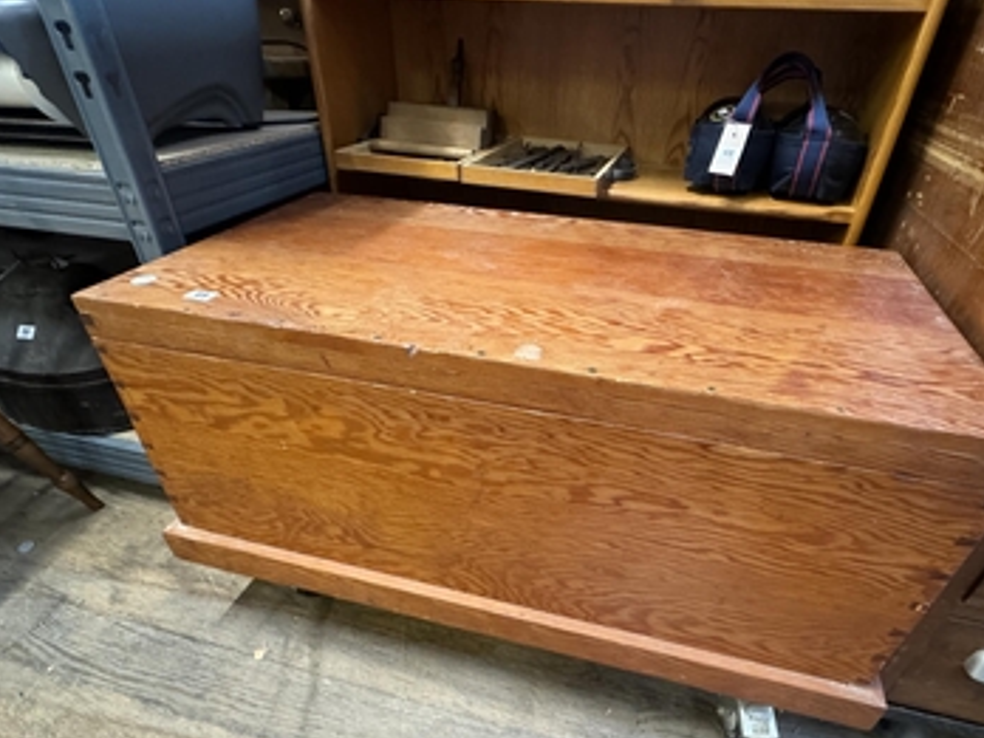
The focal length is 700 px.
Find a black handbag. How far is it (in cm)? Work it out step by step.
Position in the image: (812, 142)
Opposite edges: (793, 55), (827, 205)
Size in the image = sqrt((827 - 793)**2 + (205 - 55)**2) = 154 px
Real size ~ 22.7 cm
Depth = focal length * real size / size in the image = 700 * 22.7 / 154 = 103.2 cm
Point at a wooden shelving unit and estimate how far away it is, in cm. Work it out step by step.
Position in the image: (609, 74)
Opposite edges: (315, 69), (914, 86)
Size in the image = sqrt((914 - 315)**2 + (86 - 69)**2) = 599 px
Real size ~ 101.9 cm
Depth = focal length * real size / size in the image = 700 * 101.9 / 599 = 119.1 cm
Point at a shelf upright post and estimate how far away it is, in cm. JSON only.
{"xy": [100, 86], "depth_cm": 80.8}
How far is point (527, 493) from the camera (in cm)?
80.3
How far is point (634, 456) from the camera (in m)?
0.729
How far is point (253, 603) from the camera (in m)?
1.157
